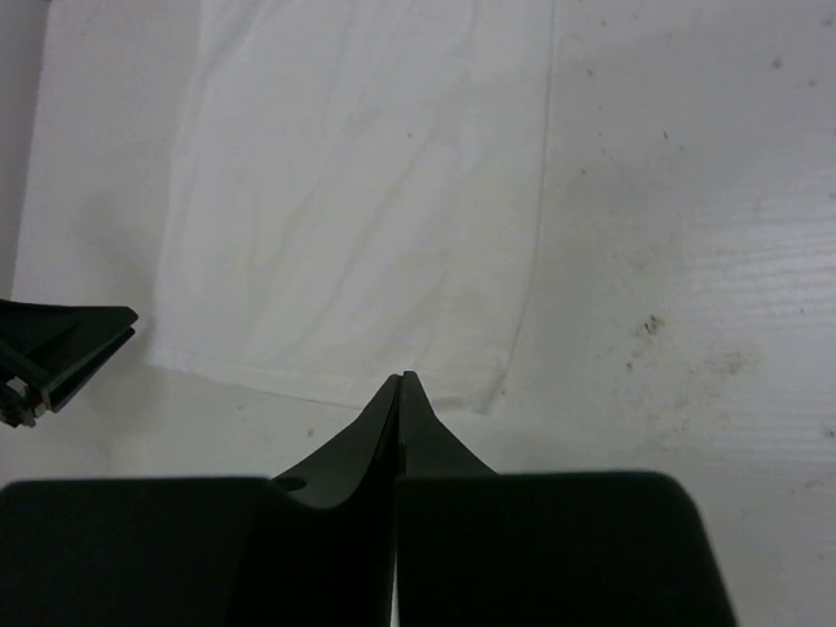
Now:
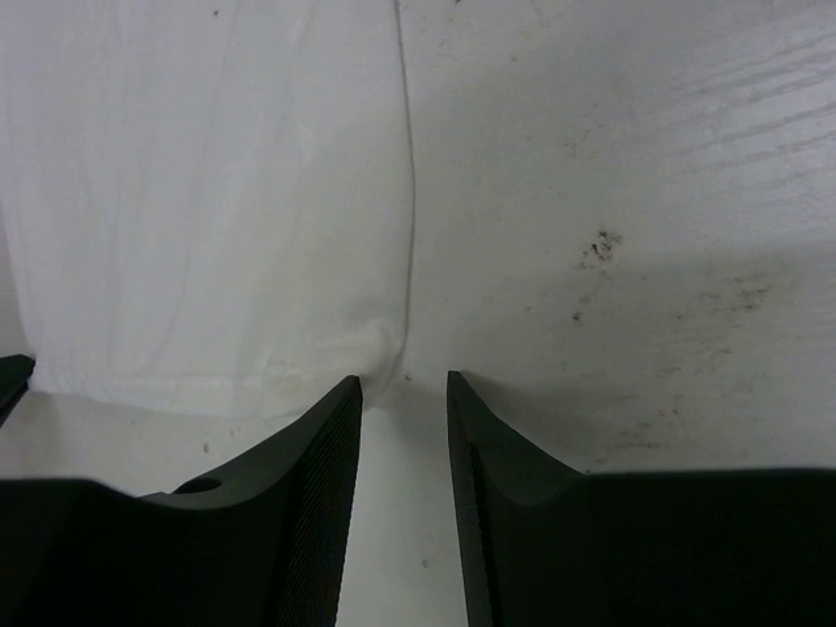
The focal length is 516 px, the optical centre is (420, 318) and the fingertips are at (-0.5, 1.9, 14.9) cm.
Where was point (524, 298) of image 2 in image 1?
[596, 350]
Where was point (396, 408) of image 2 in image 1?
[492, 414]
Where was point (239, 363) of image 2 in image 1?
[368, 368]
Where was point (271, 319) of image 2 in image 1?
[405, 339]
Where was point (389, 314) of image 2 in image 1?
[501, 348]
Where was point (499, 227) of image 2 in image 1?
[587, 305]
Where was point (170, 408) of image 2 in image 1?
[286, 396]
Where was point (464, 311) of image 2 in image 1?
[554, 353]
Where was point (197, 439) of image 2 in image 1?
[304, 423]
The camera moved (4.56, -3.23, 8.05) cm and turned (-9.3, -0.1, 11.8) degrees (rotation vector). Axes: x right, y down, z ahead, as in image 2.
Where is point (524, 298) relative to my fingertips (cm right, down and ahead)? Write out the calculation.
Match in image 1: (596, 350)
Lens distortion: small
Without the rotation = (596, 350) rotated by (9.3, 0.1, -11.8) degrees = (593, 229)
Parallax in x = 593 - 524 = 69 px
Pixels from centre = 593 - 420 = 173 px
Depth = (focal length * move right - pixels from centre * move ahead) / parallax = (516 * 4.56 - 173 * 8.05) / 69 = (2352.96 - 1392.65) / 69 = 960.31 / 69 = 13.9 cm
Right of the camera = (x - centre x) * depth / focal length = (524 - 420) * 13.9 / 516 = 2.8 cm
Down from the camera = (y - centre y) * depth / focal length = (298 - 318) * 13.9 / 516 = -0.5 cm
From the fingertips = (right, down, depth) - fingertips = (2.8, -0.5, 13.9) - (-0.5, 1.9, 14.9) = (3.3, -2.4, -1.0) cm
Would the fingertips close on that exact spot? no
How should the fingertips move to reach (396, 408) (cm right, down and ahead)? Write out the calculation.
Match in image 1: (492, 414)
Lens distortion: small
Without the rotation = (492, 414) rotated by (9.3, 0.1, -11.8) degrees = (501, 313)
Parallax in x = 501 - 396 = 105 px
Pixels from centre = 501 - 420 = 81 px
Depth = (focal length * move right - pixels from centre * move ahead) / parallax = (516 * 4.56 - 81 * 8.05) / 105 = (2352.96 - 652.05) / 105 = 1700.91 / 105 = 16.2 cm
Right of the camera = (x - centre x) * depth / focal length = (396 - 420) * 16.2 / 516 = -0.8 cm
Down from the camera = (y - centre y) * depth / focal length = (408 - 318) * 16.2 / 516 = 2.8 cm
From the fingertips = (right, down, depth) - fingertips = (-0.8, 2.8, 16.2) - (-0.5, 1.9, 14.9) = (-0.3, 0.9, 1.3) cm
Would the fingertips close on that exact spot? maybe
